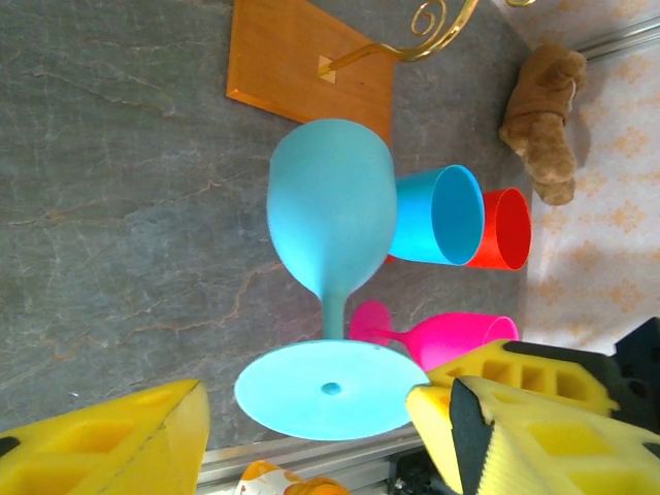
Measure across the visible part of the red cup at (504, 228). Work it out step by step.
Actual span: about 8.3 cm
Opposite edges: (496, 268), (514, 189)
Span in the image = sqrt((514 - 496)^2 + (268 - 189)^2) = 81 px
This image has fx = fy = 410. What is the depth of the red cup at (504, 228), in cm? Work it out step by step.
Depth = focal length * actual span / span in the image = 410 * 8.3 / 81 = 42.0 cm
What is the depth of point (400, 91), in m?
0.55
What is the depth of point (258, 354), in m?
0.40
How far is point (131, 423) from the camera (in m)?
0.07
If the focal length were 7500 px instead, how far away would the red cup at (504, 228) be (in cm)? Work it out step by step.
Depth = focal length * actual span / span in the image = 7500 * 8.3 / 81 = 768.5 cm
